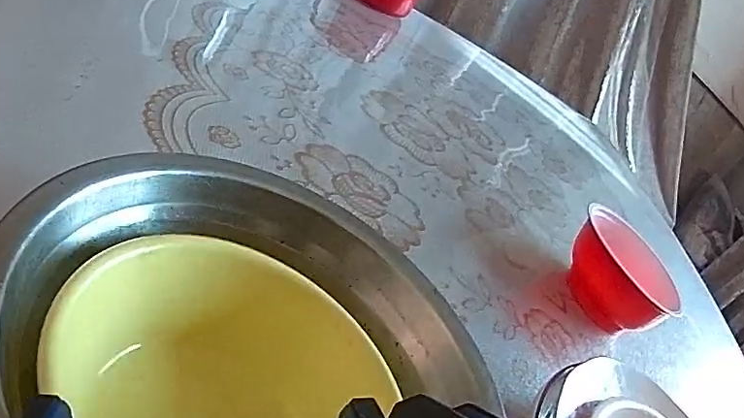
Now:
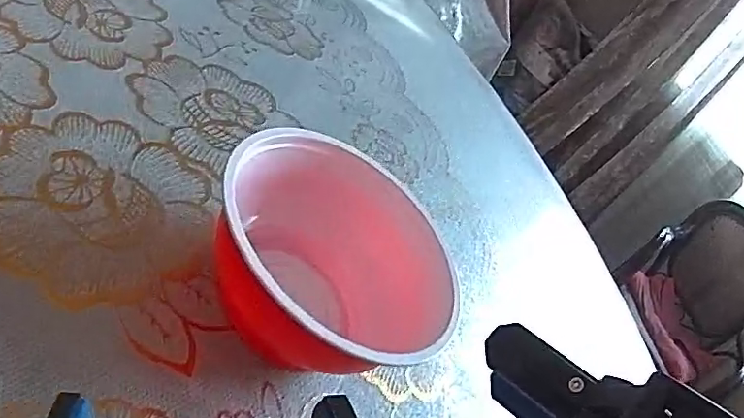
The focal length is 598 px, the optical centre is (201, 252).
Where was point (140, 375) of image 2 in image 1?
[541, 303]
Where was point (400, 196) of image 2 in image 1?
[645, 252]
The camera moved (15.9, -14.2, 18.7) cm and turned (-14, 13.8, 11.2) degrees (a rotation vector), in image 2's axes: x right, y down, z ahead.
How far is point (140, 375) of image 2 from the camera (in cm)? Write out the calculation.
Same point in image 1: (541, 303)
Lens distortion: too large to triangulate
Depth ≈ 21.6 cm
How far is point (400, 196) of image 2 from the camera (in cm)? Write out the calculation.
Same point in image 1: (645, 252)
Lens distortion: too large to triangulate
Depth ≈ 27.0 cm
